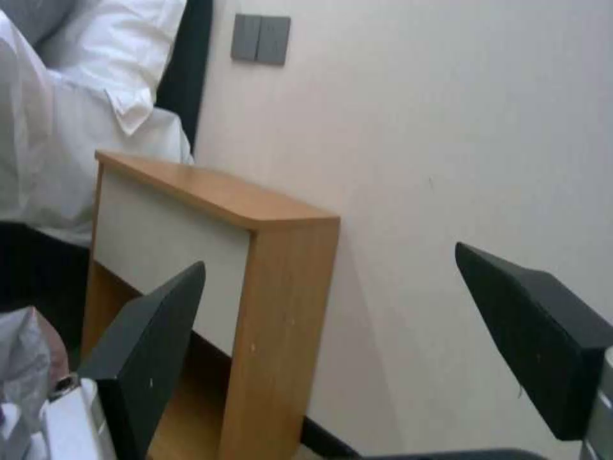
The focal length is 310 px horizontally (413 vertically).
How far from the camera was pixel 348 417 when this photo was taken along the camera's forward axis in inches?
28.76

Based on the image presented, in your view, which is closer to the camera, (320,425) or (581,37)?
(581,37)

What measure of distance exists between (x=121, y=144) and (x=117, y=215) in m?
0.193

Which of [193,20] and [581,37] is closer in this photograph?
[581,37]

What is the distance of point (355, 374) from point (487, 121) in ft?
1.587

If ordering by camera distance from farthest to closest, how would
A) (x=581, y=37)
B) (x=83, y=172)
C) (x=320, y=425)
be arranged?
(x=320, y=425) → (x=83, y=172) → (x=581, y=37)

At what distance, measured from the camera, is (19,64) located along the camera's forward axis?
0.400m

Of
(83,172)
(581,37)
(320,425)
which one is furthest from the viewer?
(320,425)

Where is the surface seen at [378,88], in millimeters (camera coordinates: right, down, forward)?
(155, -234, 674)

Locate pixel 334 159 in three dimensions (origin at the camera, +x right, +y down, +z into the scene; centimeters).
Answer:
(6.3, -12.7, 72.5)

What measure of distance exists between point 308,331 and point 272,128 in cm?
39.1

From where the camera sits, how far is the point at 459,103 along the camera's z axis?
60.5 centimetres

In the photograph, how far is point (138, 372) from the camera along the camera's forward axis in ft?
0.263

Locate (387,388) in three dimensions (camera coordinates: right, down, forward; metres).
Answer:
(0.177, 0.258, 0.686)

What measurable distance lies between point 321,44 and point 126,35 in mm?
457

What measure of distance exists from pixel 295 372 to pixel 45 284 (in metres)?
0.523

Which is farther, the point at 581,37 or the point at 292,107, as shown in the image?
the point at 292,107

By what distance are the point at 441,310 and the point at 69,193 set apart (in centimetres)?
75.6

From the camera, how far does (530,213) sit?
558 mm

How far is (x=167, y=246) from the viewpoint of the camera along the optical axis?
1.667 ft

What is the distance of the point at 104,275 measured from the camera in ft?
2.079

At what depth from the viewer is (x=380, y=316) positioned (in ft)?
2.255

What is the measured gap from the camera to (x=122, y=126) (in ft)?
2.250
